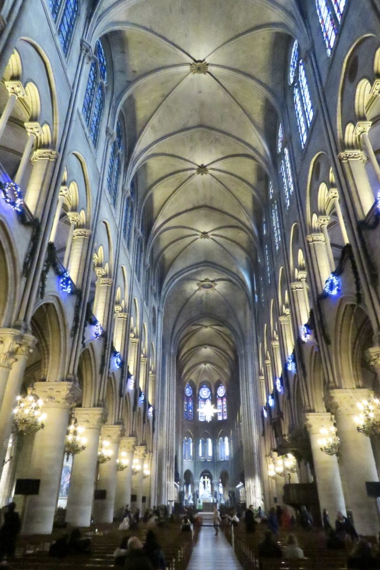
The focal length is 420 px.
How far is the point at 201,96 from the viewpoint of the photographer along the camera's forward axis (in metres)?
23.0

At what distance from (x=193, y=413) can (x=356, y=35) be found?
195 feet

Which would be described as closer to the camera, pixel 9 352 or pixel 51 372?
pixel 9 352

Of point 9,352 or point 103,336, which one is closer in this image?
point 9,352

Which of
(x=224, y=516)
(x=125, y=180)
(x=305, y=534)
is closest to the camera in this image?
(x=305, y=534)

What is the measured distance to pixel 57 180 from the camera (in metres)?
12.2

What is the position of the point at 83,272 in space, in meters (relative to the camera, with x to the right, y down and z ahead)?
(-3.87, -0.45, 15.17)

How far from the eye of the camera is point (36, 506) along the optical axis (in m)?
11.4

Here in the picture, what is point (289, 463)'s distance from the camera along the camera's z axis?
74.3ft

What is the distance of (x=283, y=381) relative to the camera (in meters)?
21.8

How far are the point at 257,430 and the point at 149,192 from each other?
67.7ft

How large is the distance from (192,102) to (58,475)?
64.6ft

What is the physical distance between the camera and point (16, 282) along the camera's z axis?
9961 millimetres

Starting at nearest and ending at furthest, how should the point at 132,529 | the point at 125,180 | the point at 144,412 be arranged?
the point at 132,529 → the point at 125,180 → the point at 144,412

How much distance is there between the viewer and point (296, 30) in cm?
1623

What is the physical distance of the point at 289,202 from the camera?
19.8 metres

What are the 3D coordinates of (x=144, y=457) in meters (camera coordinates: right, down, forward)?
(-2.89, 10.87, 26.31)

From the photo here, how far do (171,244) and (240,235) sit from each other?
568 centimetres

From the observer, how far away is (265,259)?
27.8 metres

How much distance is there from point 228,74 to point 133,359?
16.4 metres

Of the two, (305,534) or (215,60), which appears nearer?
(305,534)

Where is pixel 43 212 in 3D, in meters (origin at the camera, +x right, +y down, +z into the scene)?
(-3.94, -1.96, 11.30)

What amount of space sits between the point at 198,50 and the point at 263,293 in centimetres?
1522
